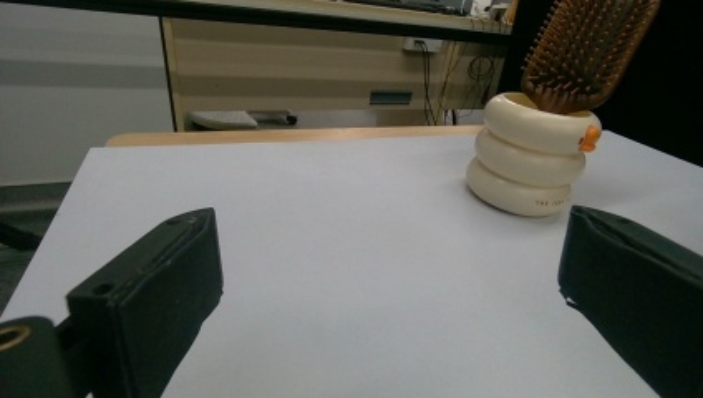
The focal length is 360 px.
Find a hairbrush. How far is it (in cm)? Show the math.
Location: (594, 29)
Edge pixels: (542, 26), (624, 67)
Size in pixels = sqrt((624 - 542)^2 + (67 - 26)^2) = 92 px
Real size ≈ 8.2 cm
Depth = focal length * real size / size in pixels = 360 * 8.2 / 92 = 32.1 cm
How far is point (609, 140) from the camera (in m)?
0.609
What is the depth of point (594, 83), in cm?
32.2
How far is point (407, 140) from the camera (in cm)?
49.6
